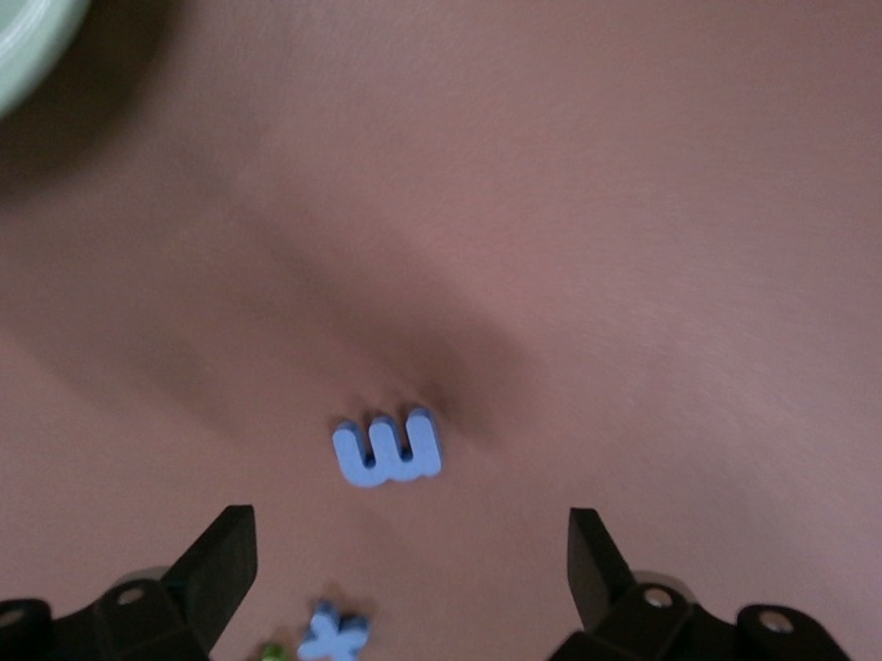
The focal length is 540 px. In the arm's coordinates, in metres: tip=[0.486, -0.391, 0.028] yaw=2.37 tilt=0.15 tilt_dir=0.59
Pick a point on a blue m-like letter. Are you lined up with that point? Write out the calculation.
Blue m-like letter: pixel (393, 462)
Going straight down, the gripper lands at: (420, 477)
Offset right in the image ≈ -0.010 m
Offset up in the image ≈ 0.010 m
Image right, in the arm's axes = (cos(yaw), sin(yaw)) = (cos(2.37), sin(2.37)) = (-0.717, 0.697)
Image up, in the arm's axes = (-sin(yaw), cos(yaw)) = (-0.697, -0.717)
Move = offset right × image right + offset up × image up = -0.010 × (-0.717, 0.697) + 0.010 × (-0.697, -0.717) = (0.000, -0.014) m
Target = tip + move = (0.486, -0.391) + (0.000, -0.014) = (0.486, -0.405) m
Distance to move = √(0.000² + (-0.014)²) = 0.014 m
Lined up (within 0.02 m)? 0.014 < 0.02, so yes
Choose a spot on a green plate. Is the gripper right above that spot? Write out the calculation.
Green plate: pixel (37, 28)
Going straight down, the gripper lands at: (420, 477)
Offset right in the image ≈ -0.091 m
Offset up in the image ≈ 0.146 m
Image right, in the arm's axes = (cos(yaw), sin(yaw)) = (cos(2.37), sin(2.37)) = (-0.717, 0.697)
Image up, in the arm's axes = (-sin(yaw), cos(yaw)) = (-0.697, -0.717)
Move = offset right × image right + offset up × image up = -0.091 × (-0.717, 0.697) + 0.146 × (-0.697, -0.717) = (-0.037, -0.168) m
Target = tip + move = (0.486, -0.391) + (-0.037, -0.168) = (0.449, -0.559) m
Distance to move = √((-0.037)² + (-0.168)²) = 0.172 m
Lined up (within 0.02 m)? 0.172 ≥ 0.02, so no
